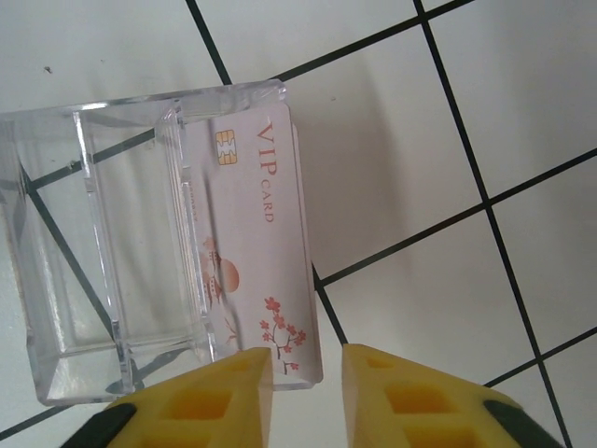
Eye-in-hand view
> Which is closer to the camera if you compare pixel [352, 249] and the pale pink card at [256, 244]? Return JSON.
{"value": "pale pink card at [256, 244]"}
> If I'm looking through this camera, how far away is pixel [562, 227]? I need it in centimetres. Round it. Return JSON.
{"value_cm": 20}
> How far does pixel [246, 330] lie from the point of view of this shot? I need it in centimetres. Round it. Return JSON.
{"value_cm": 13}
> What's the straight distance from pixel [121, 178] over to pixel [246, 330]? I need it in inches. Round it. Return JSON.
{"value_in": 4}
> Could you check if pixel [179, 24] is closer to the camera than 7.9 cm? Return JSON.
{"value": false}
